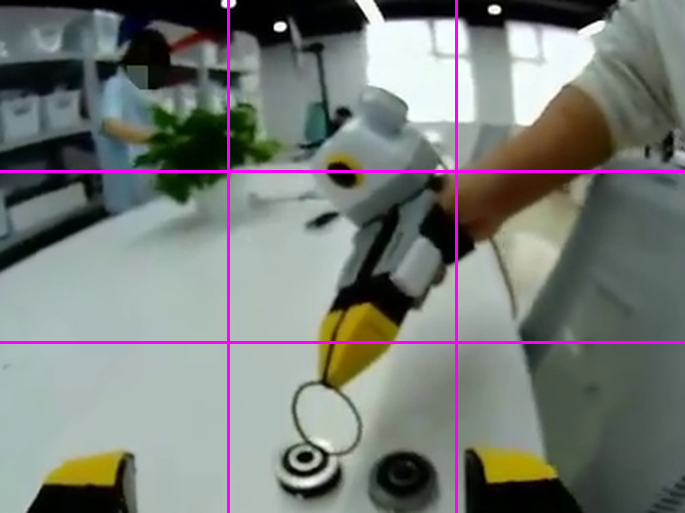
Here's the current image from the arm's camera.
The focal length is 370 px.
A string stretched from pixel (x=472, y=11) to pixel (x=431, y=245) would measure 5698 millimeters.
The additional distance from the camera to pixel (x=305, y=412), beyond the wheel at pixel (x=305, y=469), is 73 millimeters.
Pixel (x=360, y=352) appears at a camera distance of 195 millimeters.
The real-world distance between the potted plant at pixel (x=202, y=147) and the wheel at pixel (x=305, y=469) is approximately 747 millimeters.
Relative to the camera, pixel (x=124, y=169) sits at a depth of 1497 millimeters.
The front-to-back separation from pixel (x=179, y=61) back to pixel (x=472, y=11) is 1260 millimeters.
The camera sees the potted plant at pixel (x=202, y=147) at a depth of 767 millimeters.
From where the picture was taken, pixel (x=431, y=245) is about 214 millimeters away.
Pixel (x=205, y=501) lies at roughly 187 millimeters from the camera.
